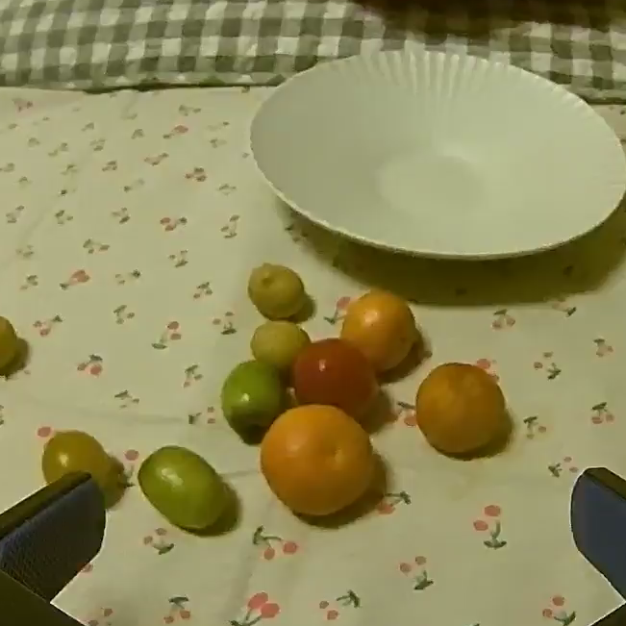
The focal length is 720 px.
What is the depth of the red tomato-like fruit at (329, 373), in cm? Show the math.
Real size ≈ 3.4 cm
Edges: (294, 364), (377, 385)
Size in pixels = √((377 - 294)² + (385 - 364)²) = 86 px
Depth = focal length · real size / size in pixels = 720 · 3.4 / 86 = 28.5 cm
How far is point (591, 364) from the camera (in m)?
0.306
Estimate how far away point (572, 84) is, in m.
0.461
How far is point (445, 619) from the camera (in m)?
0.227
